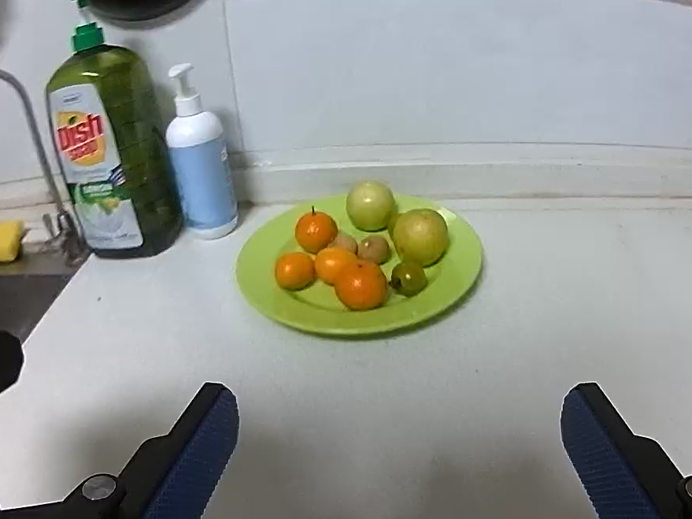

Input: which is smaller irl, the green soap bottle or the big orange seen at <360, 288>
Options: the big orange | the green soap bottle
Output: the big orange
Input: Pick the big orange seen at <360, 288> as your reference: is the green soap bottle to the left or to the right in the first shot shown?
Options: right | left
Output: left
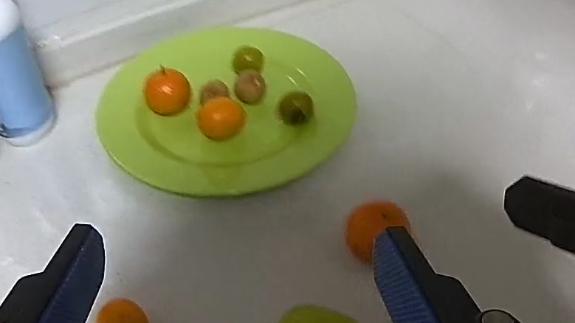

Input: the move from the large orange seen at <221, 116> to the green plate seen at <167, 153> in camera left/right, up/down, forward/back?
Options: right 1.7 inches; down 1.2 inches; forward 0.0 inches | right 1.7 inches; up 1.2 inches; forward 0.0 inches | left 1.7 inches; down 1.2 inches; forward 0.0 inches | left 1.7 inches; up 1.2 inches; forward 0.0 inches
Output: left 1.7 inches; down 1.2 inches; forward 0.0 inches
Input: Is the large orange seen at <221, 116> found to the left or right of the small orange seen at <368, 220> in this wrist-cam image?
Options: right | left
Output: left
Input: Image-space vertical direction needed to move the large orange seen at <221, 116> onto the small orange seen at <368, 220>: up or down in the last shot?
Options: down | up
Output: down
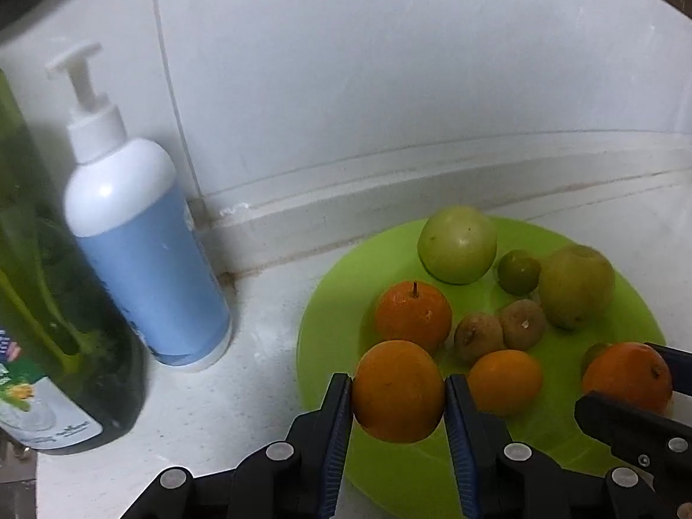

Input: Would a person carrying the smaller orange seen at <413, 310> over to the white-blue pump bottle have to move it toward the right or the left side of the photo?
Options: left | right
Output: left
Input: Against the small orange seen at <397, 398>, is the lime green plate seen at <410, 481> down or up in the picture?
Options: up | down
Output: down
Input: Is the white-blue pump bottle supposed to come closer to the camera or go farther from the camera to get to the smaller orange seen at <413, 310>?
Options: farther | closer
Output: farther
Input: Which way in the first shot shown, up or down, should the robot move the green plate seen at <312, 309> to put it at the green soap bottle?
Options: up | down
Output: up
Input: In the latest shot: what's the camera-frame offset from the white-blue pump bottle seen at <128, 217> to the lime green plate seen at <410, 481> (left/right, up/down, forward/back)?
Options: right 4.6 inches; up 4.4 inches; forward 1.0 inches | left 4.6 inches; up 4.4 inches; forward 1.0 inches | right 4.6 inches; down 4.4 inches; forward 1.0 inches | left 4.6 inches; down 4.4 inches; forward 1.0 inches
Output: right 4.6 inches; down 4.4 inches; forward 1.0 inches
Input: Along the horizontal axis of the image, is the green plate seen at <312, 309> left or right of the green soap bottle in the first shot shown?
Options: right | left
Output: right
